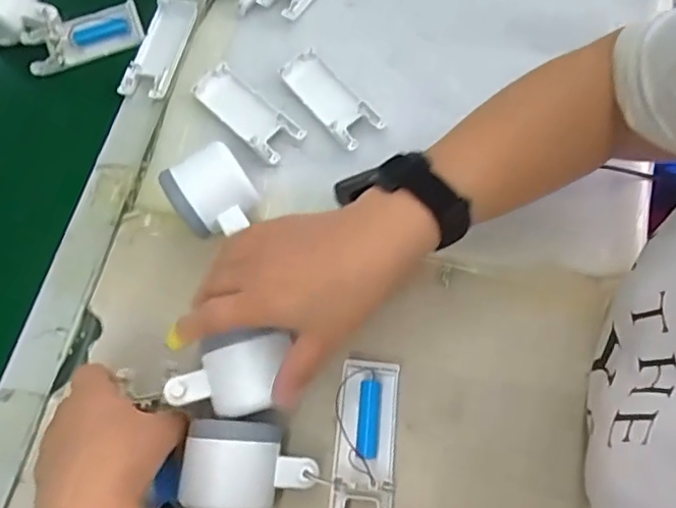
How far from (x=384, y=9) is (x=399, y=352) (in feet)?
1.002

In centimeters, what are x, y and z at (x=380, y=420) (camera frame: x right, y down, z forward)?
(2.9, 11.0, 39.8)

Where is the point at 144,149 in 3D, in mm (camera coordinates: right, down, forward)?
(-160, -88, 496)

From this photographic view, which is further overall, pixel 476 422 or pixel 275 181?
pixel 275 181

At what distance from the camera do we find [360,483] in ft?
1.245

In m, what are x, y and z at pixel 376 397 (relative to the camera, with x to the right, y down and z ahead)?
(0.027, 0.097, 0.405)

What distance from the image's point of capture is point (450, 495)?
0.395 meters

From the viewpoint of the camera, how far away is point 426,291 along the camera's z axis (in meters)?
0.435

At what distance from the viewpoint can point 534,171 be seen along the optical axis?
1.185ft

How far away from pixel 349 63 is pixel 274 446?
1.019 ft

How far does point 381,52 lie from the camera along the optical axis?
1.665ft

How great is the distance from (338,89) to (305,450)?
28.3cm

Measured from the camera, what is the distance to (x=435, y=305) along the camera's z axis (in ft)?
1.417

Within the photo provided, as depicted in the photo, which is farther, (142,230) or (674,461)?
(142,230)

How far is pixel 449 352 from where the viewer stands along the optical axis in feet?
1.383

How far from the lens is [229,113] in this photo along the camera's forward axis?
49.1 centimetres

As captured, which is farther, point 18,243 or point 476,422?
point 18,243

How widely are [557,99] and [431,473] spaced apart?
0.859 ft

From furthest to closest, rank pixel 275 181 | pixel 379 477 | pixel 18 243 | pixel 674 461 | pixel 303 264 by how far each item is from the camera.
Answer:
1. pixel 18 243
2. pixel 275 181
3. pixel 379 477
4. pixel 303 264
5. pixel 674 461

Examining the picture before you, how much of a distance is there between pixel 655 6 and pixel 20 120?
2.506 ft

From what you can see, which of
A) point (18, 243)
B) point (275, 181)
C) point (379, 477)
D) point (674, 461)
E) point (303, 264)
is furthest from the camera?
point (18, 243)

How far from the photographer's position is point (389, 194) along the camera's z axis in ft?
1.123

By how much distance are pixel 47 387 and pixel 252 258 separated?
208 mm
